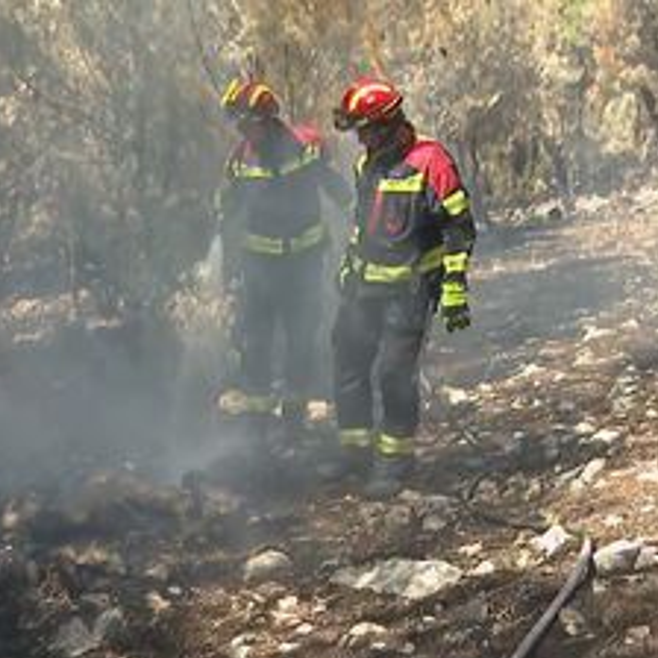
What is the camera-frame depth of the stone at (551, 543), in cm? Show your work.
Edge pixels: (536, 551), (567, 530)
Physical size parallel to the image plane ≈ 13.6 cm
Size in pixels = √((567 - 536)² + (551 - 530)²) = 37 px
Focal length ≈ 1190 px
Distance = focal length · physical size / size in pixels = 1190 · 13.6 / 37 = 437.4 cm
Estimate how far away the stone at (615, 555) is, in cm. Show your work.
Edge pixels: (593, 555), (640, 555)
Physical size parallel to the image plane ≈ 15.5 cm
Size in pixels = 640 - 593 = 47 px
Distance = focal length · physical size / size in pixels = 1190 · 15.5 / 47 = 392.4 cm
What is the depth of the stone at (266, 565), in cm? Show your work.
Edge pixels: (242, 576), (291, 558)
Physical size parallel to the image plane ≈ 20.7 cm
Size in pixels = √((291 - 242)² + (576 - 558)²) = 52 px
Distance = focal length · physical size / size in pixels = 1190 · 20.7 / 52 = 473.7 cm
